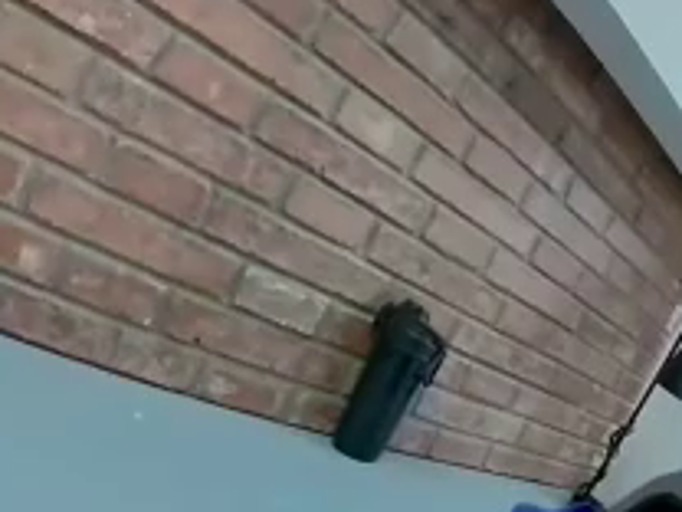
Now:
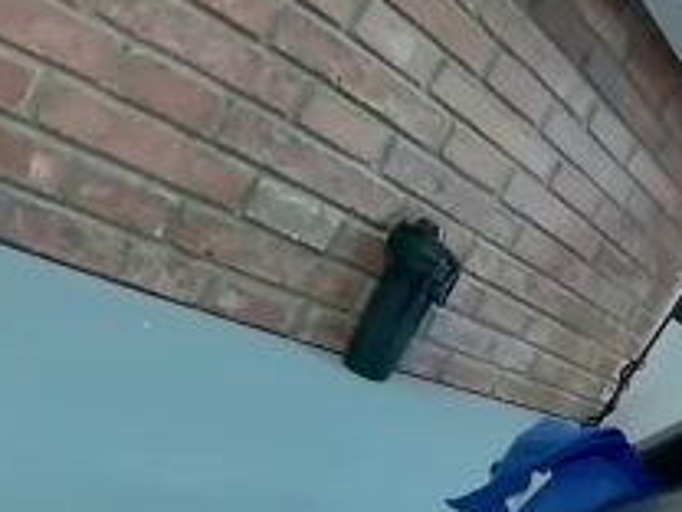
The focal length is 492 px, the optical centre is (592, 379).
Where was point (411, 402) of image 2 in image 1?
[400, 479]
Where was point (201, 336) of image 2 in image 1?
[192, 424]
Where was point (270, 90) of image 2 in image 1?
[254, 180]
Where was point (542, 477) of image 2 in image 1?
out of view
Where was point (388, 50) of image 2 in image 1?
[369, 138]
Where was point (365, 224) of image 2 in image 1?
[351, 308]
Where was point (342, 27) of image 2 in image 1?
[324, 117]
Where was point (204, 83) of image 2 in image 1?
[190, 174]
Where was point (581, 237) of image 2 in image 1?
[565, 309]
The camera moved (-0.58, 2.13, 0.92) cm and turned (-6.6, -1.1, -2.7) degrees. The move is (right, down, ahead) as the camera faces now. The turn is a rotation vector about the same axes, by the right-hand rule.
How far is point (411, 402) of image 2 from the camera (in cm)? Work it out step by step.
In image 1: (400, 479)
Lens distortion: too large to triangulate
Depth ≈ 63.0 cm
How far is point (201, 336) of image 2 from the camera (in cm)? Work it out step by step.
In image 1: (192, 424)
Lens distortion: too large to triangulate
Depth ≈ 42.9 cm
